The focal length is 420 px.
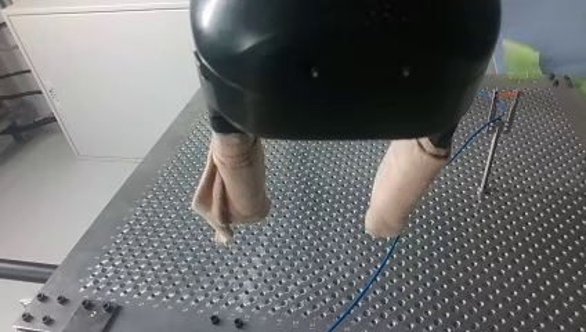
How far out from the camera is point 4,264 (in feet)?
2.122

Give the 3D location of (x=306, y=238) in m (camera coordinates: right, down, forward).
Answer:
(0.012, 0.085, 0.596)

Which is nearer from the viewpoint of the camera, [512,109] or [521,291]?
[521,291]

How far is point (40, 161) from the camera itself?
2.089m

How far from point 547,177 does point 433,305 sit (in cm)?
31.4

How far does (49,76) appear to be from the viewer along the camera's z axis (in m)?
1.781

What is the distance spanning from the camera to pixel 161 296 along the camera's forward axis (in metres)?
0.540

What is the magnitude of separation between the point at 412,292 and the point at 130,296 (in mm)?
357

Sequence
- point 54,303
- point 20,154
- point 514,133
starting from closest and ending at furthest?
point 54,303 → point 514,133 → point 20,154

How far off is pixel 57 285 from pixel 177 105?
1.274 meters

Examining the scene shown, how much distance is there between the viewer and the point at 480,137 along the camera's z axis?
29.45 inches

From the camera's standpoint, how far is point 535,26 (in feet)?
3.480

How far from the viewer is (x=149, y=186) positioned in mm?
724

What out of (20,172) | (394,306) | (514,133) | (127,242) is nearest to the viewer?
(394,306)

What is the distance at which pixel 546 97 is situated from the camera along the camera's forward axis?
83.4 cm

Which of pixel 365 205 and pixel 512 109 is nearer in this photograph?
pixel 512 109

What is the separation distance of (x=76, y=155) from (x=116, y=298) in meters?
1.738

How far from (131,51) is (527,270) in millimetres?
1560

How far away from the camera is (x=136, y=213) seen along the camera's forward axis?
2.201ft

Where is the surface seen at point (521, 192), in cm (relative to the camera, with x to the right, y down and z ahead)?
(33.4, 2.1, 63.0)

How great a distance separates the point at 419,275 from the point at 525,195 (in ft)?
0.754

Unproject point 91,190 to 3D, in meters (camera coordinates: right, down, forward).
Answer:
(-0.914, 0.049, 1.871)

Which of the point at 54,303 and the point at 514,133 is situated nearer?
the point at 54,303
